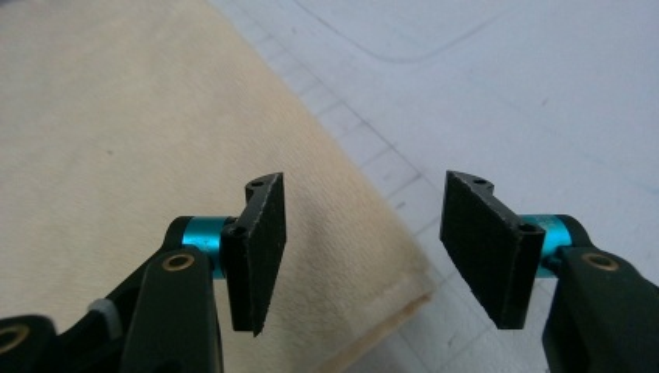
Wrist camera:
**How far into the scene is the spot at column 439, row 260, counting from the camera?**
Approximately 0.123 m

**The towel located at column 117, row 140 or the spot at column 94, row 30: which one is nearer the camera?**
The towel located at column 117, row 140

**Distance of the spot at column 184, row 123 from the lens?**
Approximately 0.173 m

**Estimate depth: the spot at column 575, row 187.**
Approximately 0.131 m

